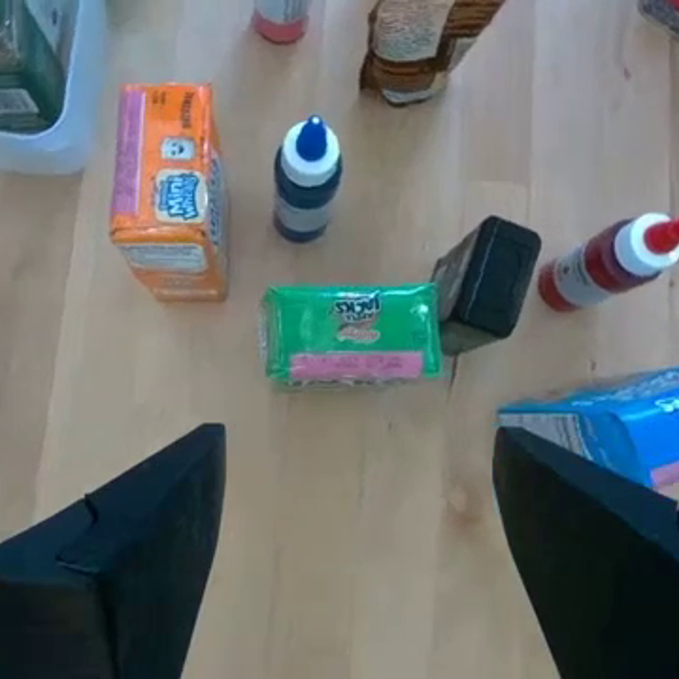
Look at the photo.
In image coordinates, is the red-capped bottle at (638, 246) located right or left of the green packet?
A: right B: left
A
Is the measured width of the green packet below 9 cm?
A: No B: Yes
B
